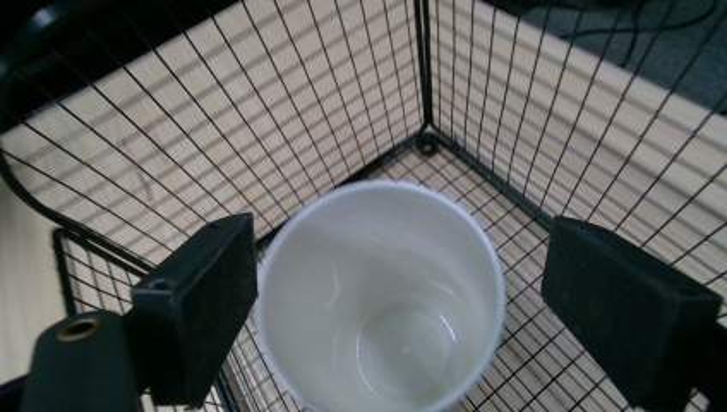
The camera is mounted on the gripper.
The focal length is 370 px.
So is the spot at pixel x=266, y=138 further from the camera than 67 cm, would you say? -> no
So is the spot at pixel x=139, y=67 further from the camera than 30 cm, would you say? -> yes
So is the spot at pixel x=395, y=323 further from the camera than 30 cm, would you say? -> no
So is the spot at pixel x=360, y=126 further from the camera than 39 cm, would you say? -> no
